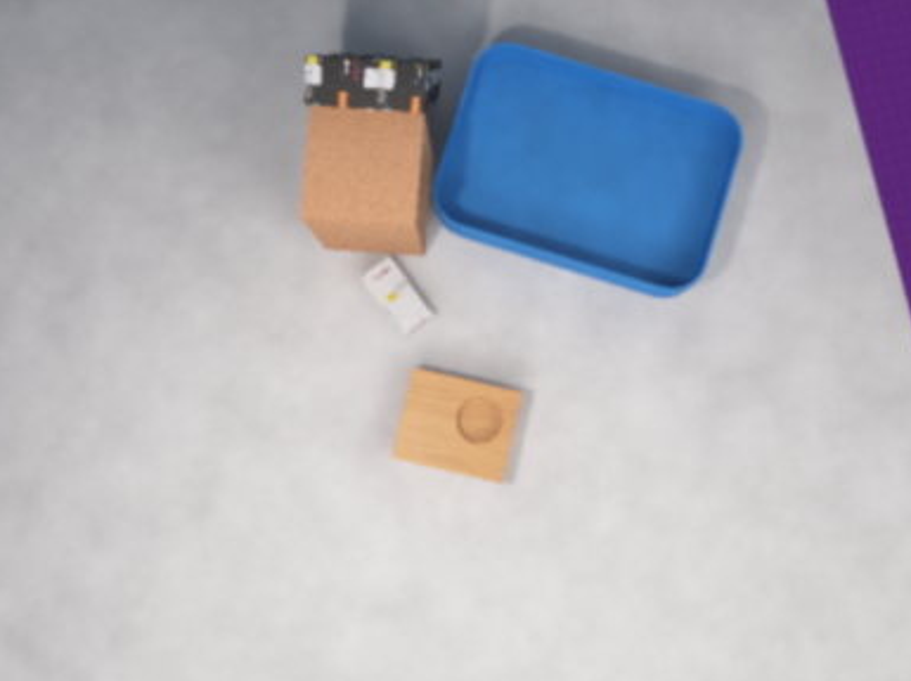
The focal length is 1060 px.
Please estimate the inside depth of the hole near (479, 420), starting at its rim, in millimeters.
13
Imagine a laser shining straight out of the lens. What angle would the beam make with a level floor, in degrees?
84
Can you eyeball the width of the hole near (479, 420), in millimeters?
47
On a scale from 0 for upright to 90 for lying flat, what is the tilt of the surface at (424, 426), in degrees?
90
